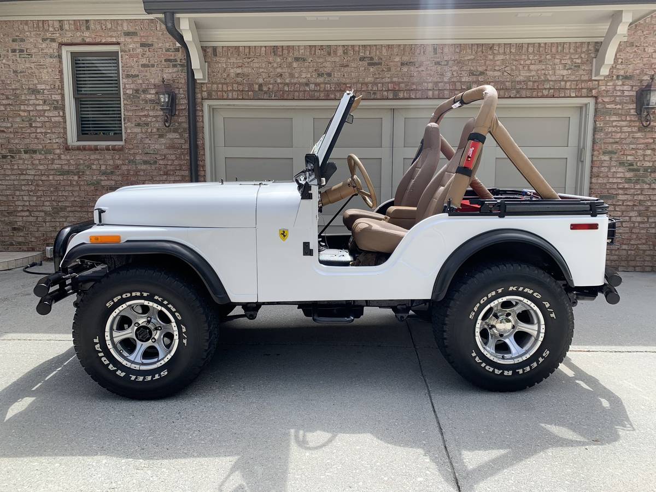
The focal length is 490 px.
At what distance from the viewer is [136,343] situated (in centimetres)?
325

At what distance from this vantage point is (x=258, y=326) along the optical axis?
4.77 meters

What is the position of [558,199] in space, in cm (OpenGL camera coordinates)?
(163, 33, -346)

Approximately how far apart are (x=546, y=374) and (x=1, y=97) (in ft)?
27.1

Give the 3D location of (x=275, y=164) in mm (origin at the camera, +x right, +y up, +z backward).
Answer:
(-805, 1247, -7461)

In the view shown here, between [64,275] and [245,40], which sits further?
[245,40]

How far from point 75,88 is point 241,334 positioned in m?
5.37

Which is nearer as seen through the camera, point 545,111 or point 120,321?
point 120,321

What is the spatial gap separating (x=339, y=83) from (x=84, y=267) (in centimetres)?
475

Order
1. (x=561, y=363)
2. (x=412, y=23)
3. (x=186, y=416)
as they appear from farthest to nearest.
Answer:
(x=412, y=23), (x=561, y=363), (x=186, y=416)

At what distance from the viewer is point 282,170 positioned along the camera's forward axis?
747 cm

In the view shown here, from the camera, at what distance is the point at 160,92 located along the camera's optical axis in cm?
710

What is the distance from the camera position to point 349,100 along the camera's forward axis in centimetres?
338

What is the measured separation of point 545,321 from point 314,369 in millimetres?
1679

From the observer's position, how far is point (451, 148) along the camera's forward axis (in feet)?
16.5

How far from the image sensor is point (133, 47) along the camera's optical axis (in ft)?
23.6

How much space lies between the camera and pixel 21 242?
7.75 m

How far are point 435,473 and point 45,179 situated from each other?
7.40 metres

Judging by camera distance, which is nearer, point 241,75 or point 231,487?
point 231,487

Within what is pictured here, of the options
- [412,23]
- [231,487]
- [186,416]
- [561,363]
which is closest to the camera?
[231,487]

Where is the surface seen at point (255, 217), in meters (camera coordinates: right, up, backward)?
(-0.48, 0.18, -3.19)

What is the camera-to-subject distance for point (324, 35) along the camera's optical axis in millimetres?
6969

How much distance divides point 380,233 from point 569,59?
5.28 metres
